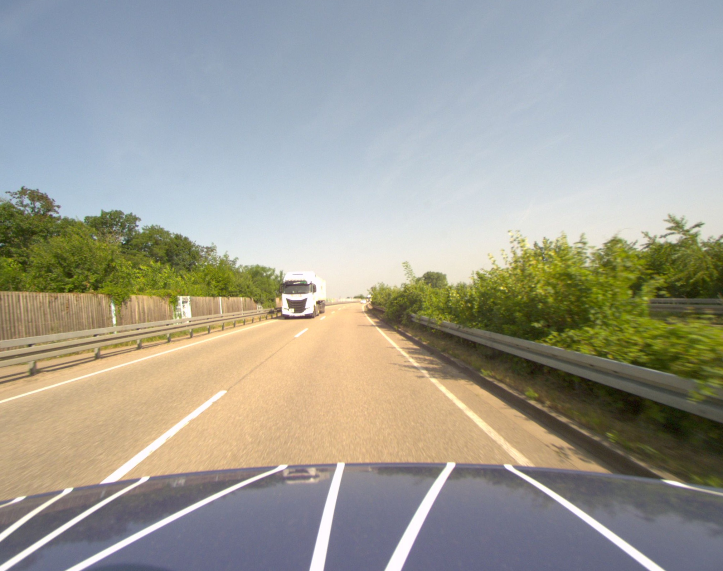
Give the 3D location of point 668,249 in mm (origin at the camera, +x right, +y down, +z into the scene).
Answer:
(15250, -1738, 17481)

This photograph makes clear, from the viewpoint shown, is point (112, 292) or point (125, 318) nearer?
point (112, 292)

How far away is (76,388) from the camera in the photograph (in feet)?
20.4

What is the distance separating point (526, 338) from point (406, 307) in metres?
10.2

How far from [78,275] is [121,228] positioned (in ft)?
152

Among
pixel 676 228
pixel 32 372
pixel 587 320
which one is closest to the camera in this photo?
pixel 587 320

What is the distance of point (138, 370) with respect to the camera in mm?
7938

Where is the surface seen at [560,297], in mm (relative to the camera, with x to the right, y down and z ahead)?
(3042, 200, 5251)

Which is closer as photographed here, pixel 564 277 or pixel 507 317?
pixel 564 277

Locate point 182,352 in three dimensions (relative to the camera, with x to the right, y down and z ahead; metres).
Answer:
(-6.12, 2.29, 10.60)

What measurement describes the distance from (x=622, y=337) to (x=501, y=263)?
221 cm

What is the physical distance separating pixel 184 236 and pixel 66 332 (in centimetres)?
5605

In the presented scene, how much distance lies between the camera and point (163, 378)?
6954mm

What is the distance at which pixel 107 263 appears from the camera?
1463 centimetres

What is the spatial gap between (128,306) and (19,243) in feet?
89.5

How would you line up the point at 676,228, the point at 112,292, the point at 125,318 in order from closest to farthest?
the point at 112,292 → the point at 125,318 → the point at 676,228

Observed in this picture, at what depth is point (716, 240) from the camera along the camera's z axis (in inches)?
712

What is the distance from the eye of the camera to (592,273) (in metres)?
5.21

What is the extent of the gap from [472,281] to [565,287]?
10.2 feet

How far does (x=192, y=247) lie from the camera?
197ft

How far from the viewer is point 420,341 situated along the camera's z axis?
35.4 feet

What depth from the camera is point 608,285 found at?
5243 millimetres

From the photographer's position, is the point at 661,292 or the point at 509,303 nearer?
the point at 661,292
